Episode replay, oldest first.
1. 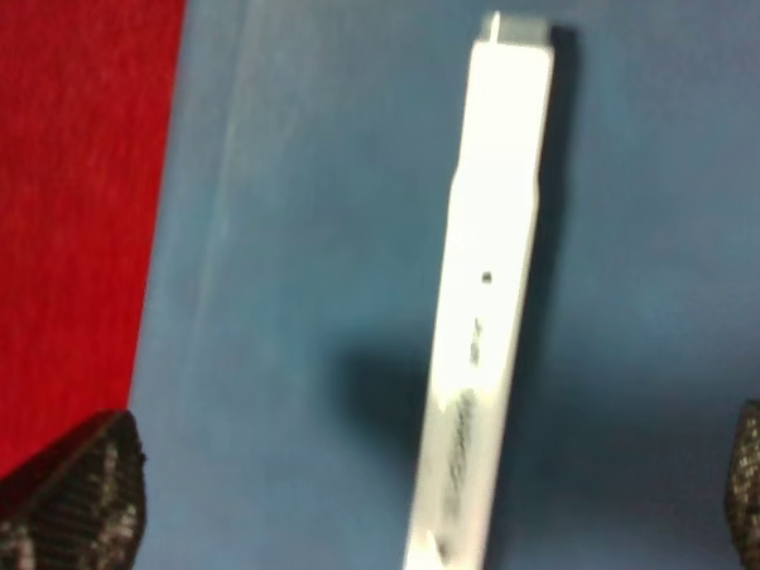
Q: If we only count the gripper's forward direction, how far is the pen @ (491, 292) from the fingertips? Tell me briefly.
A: 30 mm ahead.
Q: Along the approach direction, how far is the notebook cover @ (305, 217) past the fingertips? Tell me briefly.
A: 51 mm along the approach axis.
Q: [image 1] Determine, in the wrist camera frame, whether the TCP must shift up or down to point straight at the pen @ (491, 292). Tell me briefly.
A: That's a move up.
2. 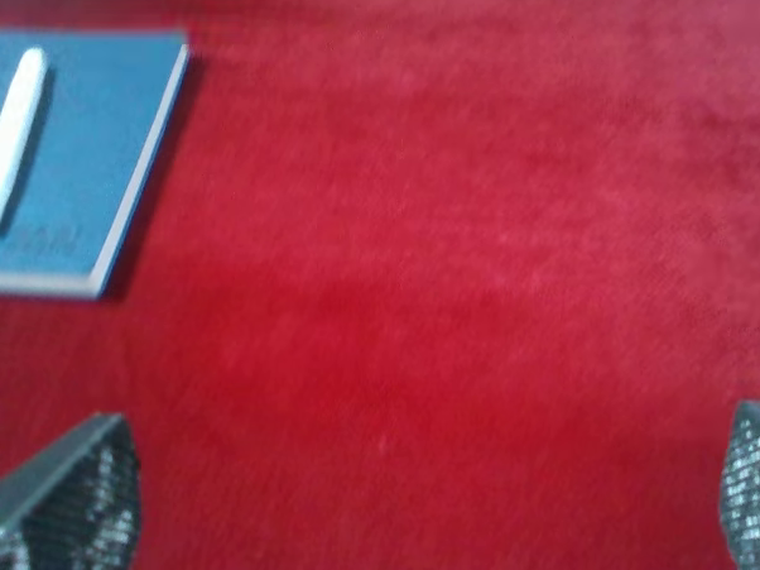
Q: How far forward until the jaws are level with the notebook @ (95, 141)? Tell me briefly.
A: The notebook @ (95, 141) is 365 mm ahead.
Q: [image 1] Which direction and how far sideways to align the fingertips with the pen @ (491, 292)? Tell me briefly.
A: Something like 12 mm to the right.
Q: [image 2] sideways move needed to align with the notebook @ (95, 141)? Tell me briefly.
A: Just about 190 mm to the left.
